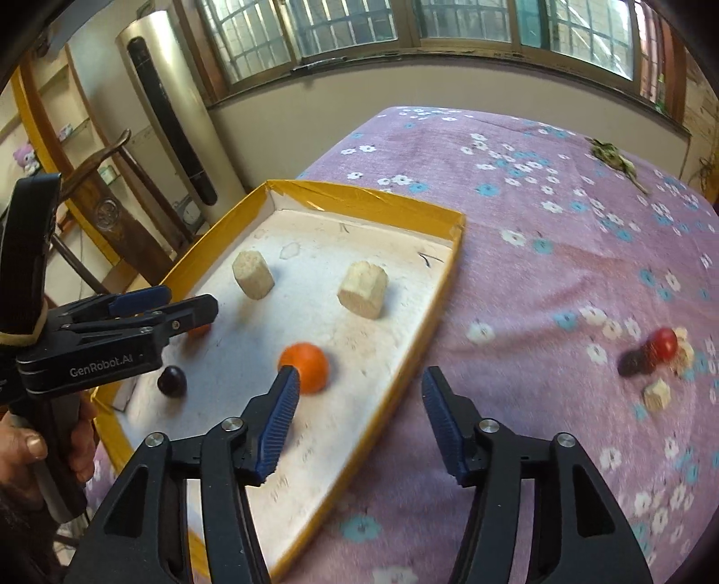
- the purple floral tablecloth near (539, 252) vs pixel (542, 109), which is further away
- Pixel (542, 109) is the more distant one.
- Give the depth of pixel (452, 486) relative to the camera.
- 12.9 centimeters, roughly.
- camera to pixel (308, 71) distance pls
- It's roughly 98.6 centimeters from the lens.
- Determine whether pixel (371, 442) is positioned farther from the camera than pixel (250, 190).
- No.
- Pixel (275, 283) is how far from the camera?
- Roughly 24.6 centimeters from the viewpoint.
